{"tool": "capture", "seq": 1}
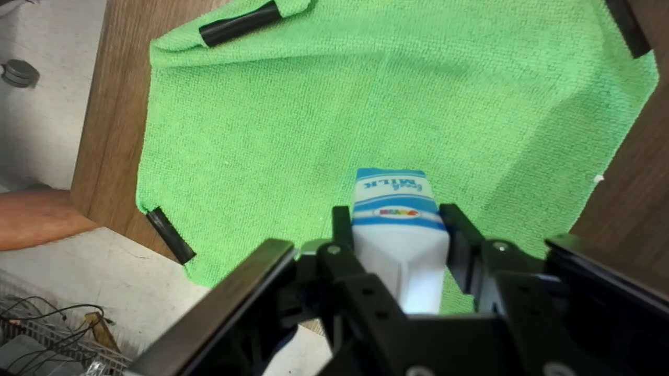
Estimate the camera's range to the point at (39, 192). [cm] 82.9 centimeters.
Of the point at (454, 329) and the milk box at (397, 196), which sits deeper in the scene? The milk box at (397, 196).
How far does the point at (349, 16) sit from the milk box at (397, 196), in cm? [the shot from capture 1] 11.5 centimeters.
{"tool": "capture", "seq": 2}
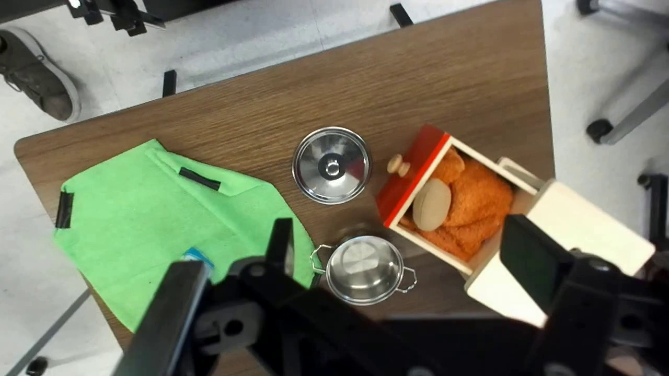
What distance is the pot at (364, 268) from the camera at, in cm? 51.6 centimeters.
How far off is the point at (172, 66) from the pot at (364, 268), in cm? 92.1 centimeters.
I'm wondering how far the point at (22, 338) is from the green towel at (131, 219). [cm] 128.4 centimeters.
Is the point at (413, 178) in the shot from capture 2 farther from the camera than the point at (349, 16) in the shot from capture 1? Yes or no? Yes.
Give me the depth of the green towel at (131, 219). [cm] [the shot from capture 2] 47.0 centimeters.
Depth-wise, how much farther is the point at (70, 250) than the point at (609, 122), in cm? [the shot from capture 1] 95.2 centimeters.
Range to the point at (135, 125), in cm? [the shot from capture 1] 27.7 centimeters.
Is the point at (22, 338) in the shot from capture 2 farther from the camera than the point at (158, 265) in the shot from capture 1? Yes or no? Yes.
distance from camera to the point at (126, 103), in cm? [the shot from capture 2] 113.8 centimeters.
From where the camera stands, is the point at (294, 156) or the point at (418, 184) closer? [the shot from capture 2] The point at (418, 184).
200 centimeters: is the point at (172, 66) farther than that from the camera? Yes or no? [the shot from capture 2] No.
